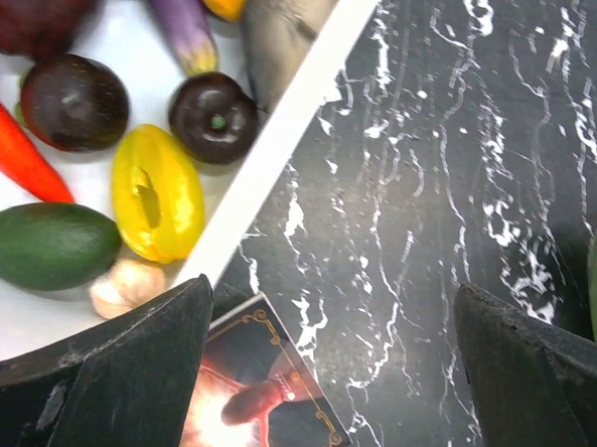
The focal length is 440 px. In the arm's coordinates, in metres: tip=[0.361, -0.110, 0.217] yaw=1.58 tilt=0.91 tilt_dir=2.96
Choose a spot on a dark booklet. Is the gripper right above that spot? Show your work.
Dark booklet: pixel (263, 425)
Spot straight below the gripper: (276, 263)
Offset right in the image ≈ -0.010 m
Offset up in the image ≈ -0.125 m
Image right, in the arm's axes = (cos(yaw), sin(yaw)) = (cos(1.58), sin(1.58)) = (-0.009, 1.000)
Image up, in the arm's axes = (-sin(yaw), cos(yaw)) = (-1.000, -0.009)
Move = offset right · image right + offset up · image up = -0.010 · (-0.009, 1.000) + (-0.125) · (-1.000, -0.009) = (0.125, -0.009) m
Goal = tip + move = (0.361, -0.110) + (0.125, -0.009) = (0.486, -0.119) m
Distance to move = √(0.125² + (-0.009)²) = 0.125 m
Lined up (within 0.02 m)? 0.125 ≥ 0.02, so no
